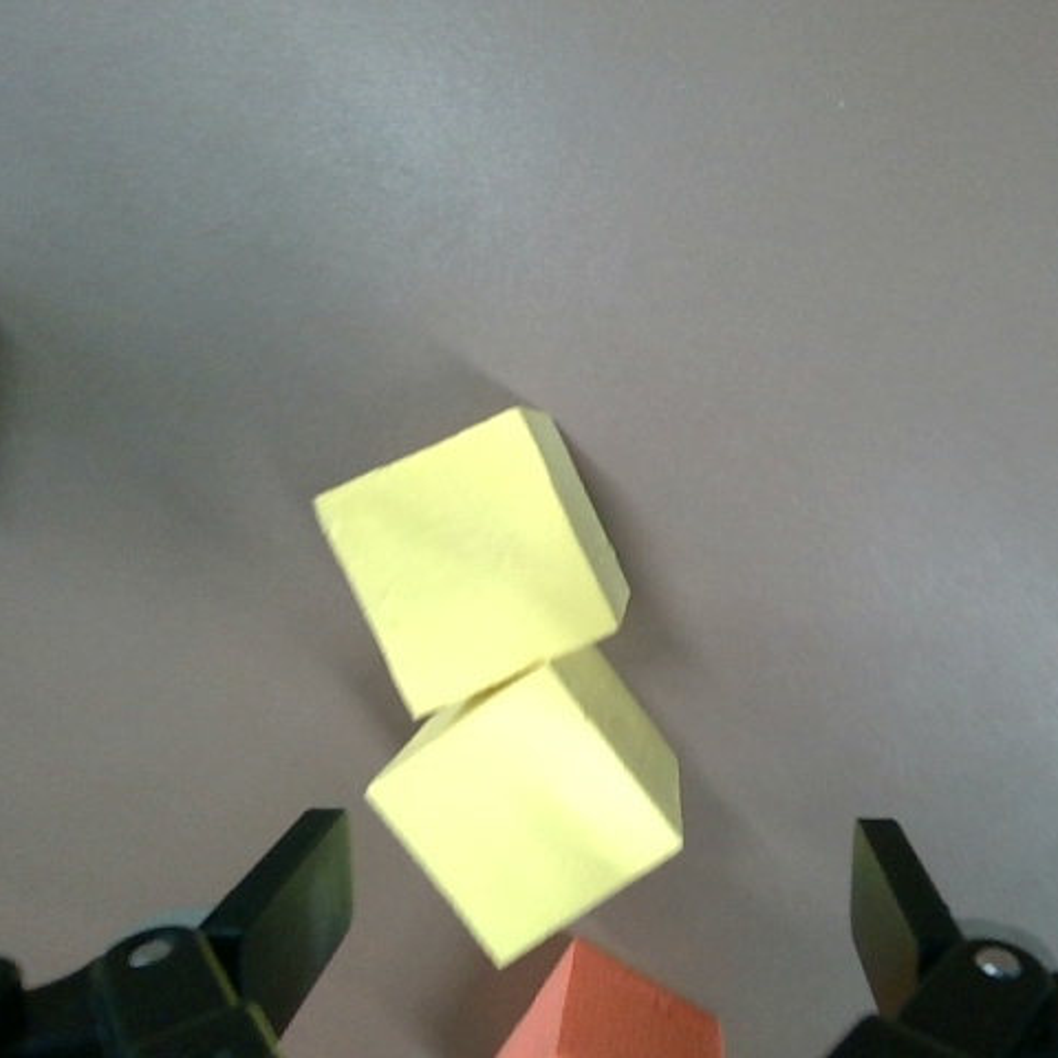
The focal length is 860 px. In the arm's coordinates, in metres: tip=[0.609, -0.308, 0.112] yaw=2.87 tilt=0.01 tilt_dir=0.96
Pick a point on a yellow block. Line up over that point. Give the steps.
Yellow block: at (530, 799)
Spot straight below the gripper: (618, 760)
Gap right in the picture ≈ -0.023 m
Gap up in the picture ≈ -0.010 m
Picture right, in the arm's axes = (cos(yaw), sin(yaw)) = (cos(2.87), sin(2.87)) = (-0.963, 0.268)
Picture up, in the arm's axes = (-sin(yaw), cos(yaw)) = (-0.268, -0.963)
Move = gap right × picture right + gap up × picture up = -0.023 × (-0.963, 0.268) + (-0.010) × (-0.268, -0.963) = (0.025, 0.003) m
Target = tip + move = (0.609, -0.308) + (0.025, 0.003) = (0.634, -0.305) m
Length of the move = √(0.025² + 0.003²) = 0.025 m
Lined up before moving (within 0.02 m)? 0.025 ≥ 0.02, so no
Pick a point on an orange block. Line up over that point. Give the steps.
Orange block: at (594, 1008)
Spot straight below the gripper: (618, 760)
Gap right in the picture ≈ -0.012 m
Gap up in the picture ≈ -0.094 m
Picture right, in the arm's axes = (cos(yaw), sin(yaw)) = (cos(2.87), sin(2.87)) = (-0.963, 0.268)
Picture up, in the arm's axes = (-sin(yaw), cos(yaw)) = (-0.268, -0.963)
Move = gap right × picture right + gap up × picture up = -0.012 × (-0.963, 0.268) + (-0.094) × (-0.268, -0.963) = (0.037, 0.087) m
Target = tip + move = (0.609, -0.308) + (0.037, 0.087) = (0.646, -0.221) m
Length of the move = √(0.037² + 0.087²) = 0.095 m
Lined up before moving (within 0.02 m)? 0.095 ≥ 0.02, so no
